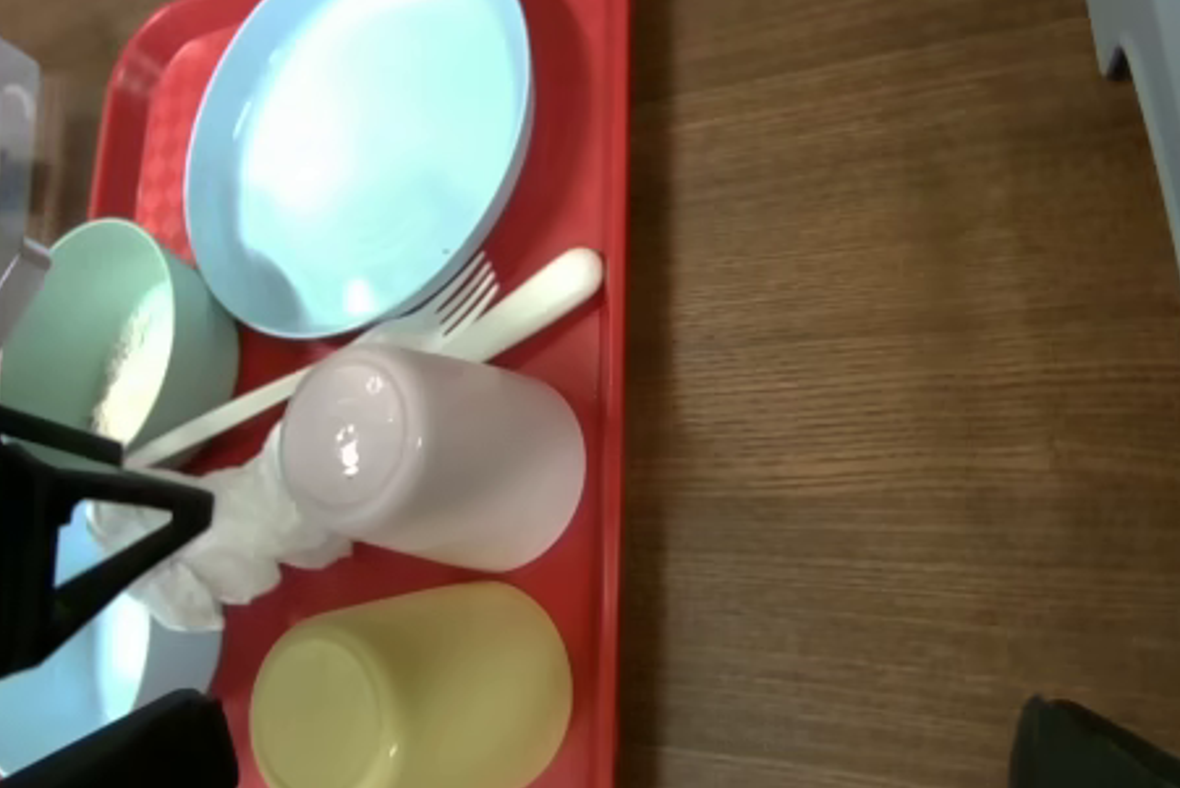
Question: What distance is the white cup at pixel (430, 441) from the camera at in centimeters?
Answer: 24 cm

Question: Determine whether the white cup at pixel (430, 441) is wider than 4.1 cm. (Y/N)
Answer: Y

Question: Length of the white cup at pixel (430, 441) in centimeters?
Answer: 10 cm

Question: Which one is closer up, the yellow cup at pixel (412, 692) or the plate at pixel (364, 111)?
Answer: the yellow cup

